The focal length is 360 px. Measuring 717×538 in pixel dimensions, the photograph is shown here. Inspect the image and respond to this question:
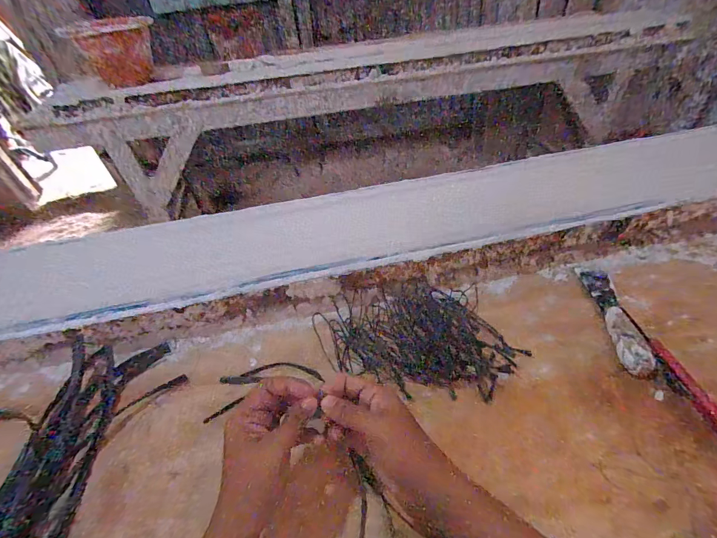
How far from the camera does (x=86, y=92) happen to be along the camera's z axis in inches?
45.40

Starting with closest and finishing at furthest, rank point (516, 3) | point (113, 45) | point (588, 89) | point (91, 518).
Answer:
point (91, 518) < point (113, 45) < point (516, 3) < point (588, 89)

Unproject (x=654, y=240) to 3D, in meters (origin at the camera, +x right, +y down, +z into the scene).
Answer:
(0.454, -0.044, 0.547)

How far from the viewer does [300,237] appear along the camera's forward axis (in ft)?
2.078

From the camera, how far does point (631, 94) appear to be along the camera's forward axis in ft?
4.570

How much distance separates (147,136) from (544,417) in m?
1.406

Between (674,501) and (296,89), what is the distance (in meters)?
1.354

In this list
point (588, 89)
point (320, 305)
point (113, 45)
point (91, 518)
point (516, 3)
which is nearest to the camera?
point (91, 518)

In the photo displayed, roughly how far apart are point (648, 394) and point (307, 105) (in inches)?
49.69

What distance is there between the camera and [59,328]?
1.512ft

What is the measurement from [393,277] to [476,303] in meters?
0.121

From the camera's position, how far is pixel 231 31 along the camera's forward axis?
4.419ft

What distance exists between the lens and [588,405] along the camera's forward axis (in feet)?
1.281

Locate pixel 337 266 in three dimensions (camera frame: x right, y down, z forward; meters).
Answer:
(-0.029, -0.003, 0.483)

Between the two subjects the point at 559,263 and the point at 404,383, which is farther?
the point at 559,263

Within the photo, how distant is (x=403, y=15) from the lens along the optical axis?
1474 mm

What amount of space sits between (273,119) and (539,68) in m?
1.087

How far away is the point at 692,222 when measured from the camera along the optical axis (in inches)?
22.07

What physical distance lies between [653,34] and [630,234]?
124.3cm

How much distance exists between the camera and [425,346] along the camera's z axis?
0.447 meters

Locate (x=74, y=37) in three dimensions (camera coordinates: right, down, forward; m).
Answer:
(-0.878, -0.713, 1.101)

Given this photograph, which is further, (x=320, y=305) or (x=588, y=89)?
(x=588, y=89)
